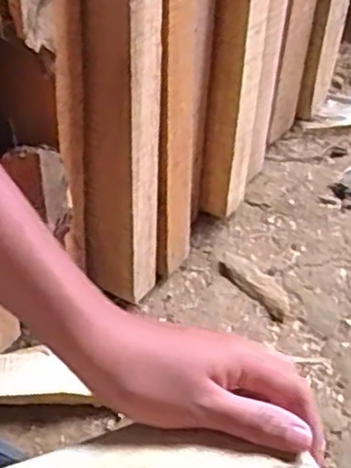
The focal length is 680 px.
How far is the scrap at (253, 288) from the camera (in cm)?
61.2
